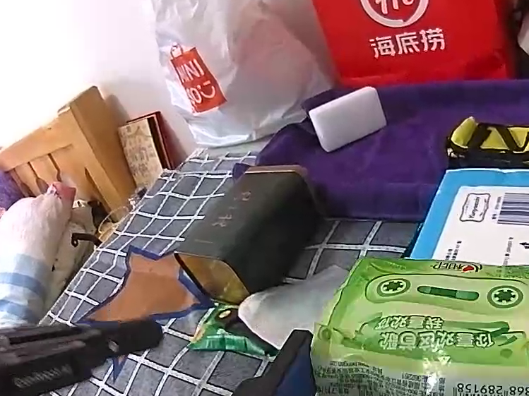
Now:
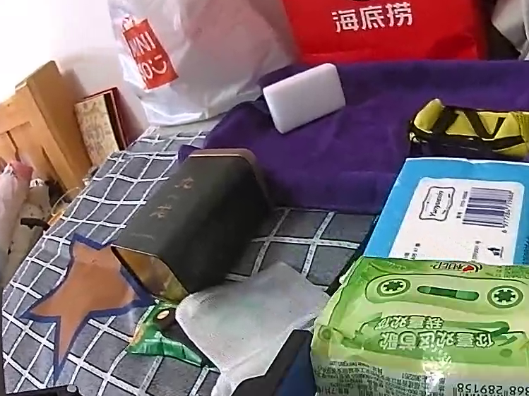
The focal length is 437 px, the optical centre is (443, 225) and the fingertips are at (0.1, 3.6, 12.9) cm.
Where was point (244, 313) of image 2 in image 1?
[302, 310]
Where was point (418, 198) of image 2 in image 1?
[458, 204]
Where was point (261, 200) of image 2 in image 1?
[313, 211]
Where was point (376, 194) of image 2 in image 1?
[419, 203]
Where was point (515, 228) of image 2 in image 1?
out of view
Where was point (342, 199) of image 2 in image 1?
[388, 209]
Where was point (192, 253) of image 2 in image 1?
[251, 259]
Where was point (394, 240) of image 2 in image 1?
[438, 241]
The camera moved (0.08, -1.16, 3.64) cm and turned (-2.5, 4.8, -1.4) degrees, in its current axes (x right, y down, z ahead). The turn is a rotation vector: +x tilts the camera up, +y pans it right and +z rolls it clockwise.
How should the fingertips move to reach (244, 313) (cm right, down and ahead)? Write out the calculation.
Match in image 1: (302, 310)
Lens distortion: too large to triangulate
Estimated depth ≈ 24.3 cm
Right of the camera ≈ -12.2 cm
Down from the camera ≈ 5.4 cm
Offset = (right, down, depth) - fingertips = (-12.2, 5.4, 24.3) - (0.1, 3.6, 12.9) = (-12.3, 1.8, 11.4) cm
Between the fingers? no
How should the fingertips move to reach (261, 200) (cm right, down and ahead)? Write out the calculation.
Match in image 1: (313, 211)
Lens distortion: too large to triangulate
Estimated depth ≈ 33.6 cm
Right of the camera ≈ -14.9 cm
Down from the camera ≈ -2.1 cm
Offset = (right, down, depth) - fingertips = (-14.9, -2.1, 33.6) - (0.1, 3.6, 12.9) = (-15.0, -5.7, 20.7) cm
Between the fingers? no
